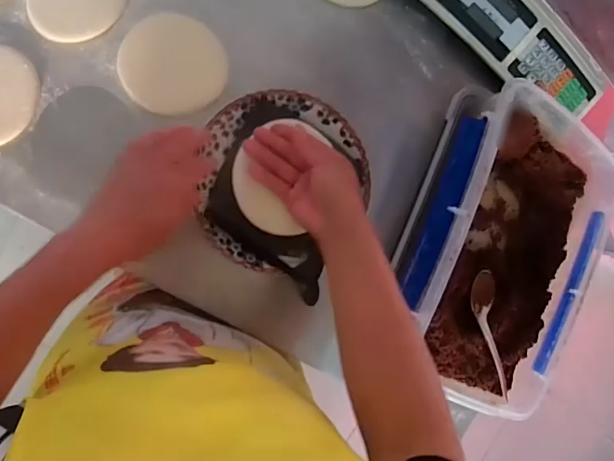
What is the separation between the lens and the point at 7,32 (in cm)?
46.0

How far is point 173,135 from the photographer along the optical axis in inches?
16.35

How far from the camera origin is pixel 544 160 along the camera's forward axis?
625 mm

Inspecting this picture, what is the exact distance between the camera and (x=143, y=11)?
512 millimetres

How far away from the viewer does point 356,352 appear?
42.4cm

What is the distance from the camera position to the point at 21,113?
0.470m

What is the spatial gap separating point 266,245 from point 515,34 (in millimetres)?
433

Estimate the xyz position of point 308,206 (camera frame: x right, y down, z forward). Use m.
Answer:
(0.001, -0.024, 0.501)

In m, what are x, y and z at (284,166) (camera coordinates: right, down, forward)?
(-0.022, -0.067, 0.523)

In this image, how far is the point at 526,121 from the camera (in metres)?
0.559

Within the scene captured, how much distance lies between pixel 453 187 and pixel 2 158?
49.8 cm

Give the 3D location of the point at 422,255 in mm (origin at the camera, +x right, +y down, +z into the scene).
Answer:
(128, 25, 540)

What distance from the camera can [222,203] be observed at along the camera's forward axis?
52.3 cm

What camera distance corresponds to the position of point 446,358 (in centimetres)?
57.4
